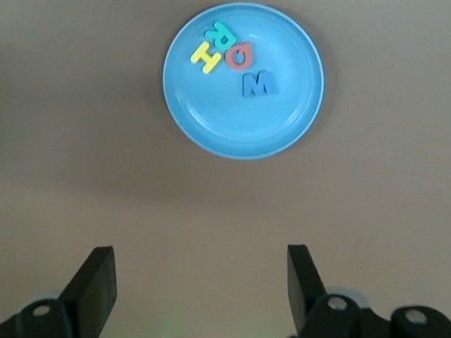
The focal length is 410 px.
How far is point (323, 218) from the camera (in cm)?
56.5
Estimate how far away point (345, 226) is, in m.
0.564
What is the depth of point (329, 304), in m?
0.110
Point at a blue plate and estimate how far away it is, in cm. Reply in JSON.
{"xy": [242, 71], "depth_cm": 50.8}
